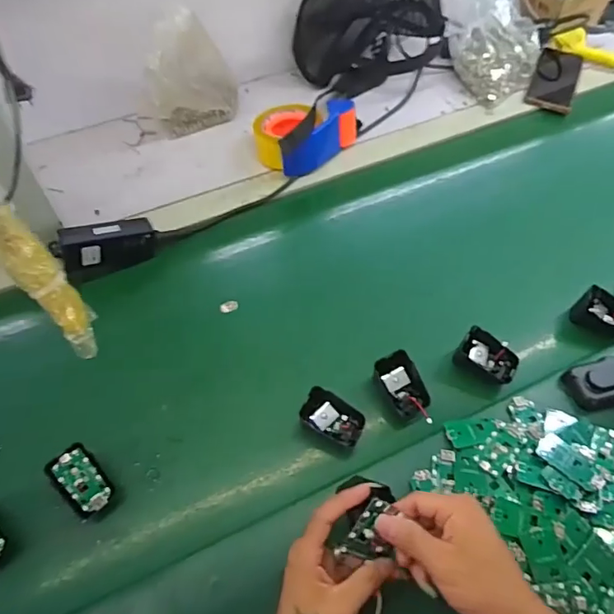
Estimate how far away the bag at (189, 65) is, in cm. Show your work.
Edges: (184, 7), (184, 136)
Physical span ≈ 19.4 cm
Span in pixels = 136 − 7 = 129 px
Focal length ≈ 490 px
Distance = focal length × physical span ÷ span in pixels = 490 × 19.4 ÷ 129 = 73.7 cm
